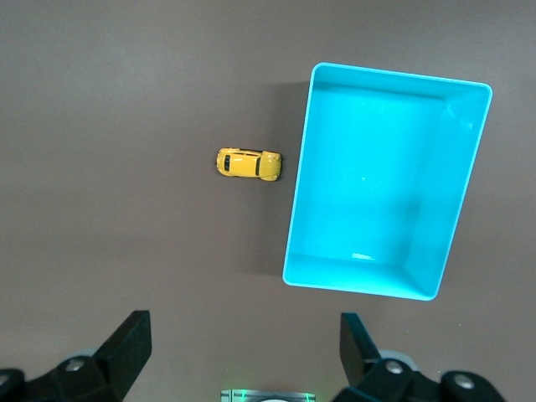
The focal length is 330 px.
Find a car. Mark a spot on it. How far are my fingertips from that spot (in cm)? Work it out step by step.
Where the fingertips would meet: at (248, 320), depth ≈ 16.4 cm
Car: at (235, 162), depth ≈ 51.9 cm
Ahead = object depth - fingertip depth = 51.9 - 16.4 = 35.5 cm
Right of the fingertips ≈ -4.4 cm
Down from the fingertips ≈ -12.3 cm
Straight-line distance = √(ahead² + right² + down²) = √(35.5² + (-4.4)² + (-12.3)²) = 37.8 cm
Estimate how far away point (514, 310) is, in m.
0.605
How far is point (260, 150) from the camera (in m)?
0.544
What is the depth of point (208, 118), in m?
0.532
